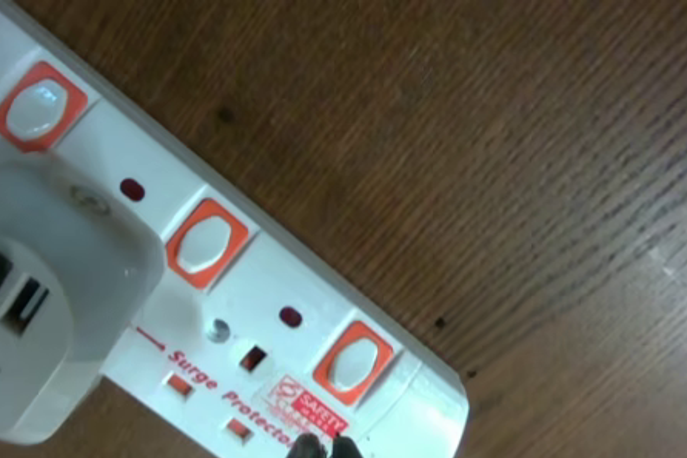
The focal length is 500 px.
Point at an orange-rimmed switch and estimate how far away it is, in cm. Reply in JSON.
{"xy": [350, 369], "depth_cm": 14.9}
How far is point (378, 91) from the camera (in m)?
0.151
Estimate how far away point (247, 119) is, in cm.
15.5
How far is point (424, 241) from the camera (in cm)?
16.3
